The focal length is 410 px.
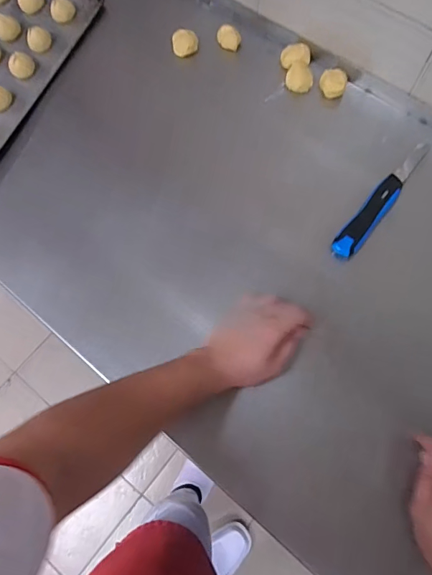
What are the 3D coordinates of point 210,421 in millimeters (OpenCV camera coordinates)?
(-7, 167, 516)

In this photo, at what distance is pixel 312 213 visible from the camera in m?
0.629

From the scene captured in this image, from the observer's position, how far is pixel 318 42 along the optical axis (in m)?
0.711

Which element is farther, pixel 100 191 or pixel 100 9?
pixel 100 9

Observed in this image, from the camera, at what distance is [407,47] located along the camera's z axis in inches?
24.30

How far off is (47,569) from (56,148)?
3.960 ft

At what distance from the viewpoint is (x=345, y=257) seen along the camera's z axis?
1.898ft

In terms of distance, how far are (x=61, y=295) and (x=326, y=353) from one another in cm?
37.3

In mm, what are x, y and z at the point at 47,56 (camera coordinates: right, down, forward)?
(-303, -415, 739)

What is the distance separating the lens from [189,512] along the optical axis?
0.746 meters

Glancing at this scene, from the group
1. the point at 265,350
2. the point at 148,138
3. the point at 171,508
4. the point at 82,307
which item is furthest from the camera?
the point at 171,508

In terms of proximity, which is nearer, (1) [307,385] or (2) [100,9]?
(1) [307,385]

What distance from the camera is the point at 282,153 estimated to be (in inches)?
26.51

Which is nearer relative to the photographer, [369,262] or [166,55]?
[369,262]

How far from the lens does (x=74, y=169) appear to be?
0.635 meters

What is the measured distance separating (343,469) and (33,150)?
644 millimetres

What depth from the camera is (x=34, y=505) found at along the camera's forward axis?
25.2 cm

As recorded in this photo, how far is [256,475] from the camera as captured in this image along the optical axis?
1.629 ft

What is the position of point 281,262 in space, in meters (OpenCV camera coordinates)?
(0.095, -0.036, 0.596)

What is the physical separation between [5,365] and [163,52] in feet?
3.767

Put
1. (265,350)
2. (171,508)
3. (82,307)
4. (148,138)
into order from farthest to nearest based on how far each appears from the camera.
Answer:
(171,508), (148,138), (82,307), (265,350)

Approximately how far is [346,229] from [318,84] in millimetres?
279

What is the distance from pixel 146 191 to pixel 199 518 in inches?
23.12
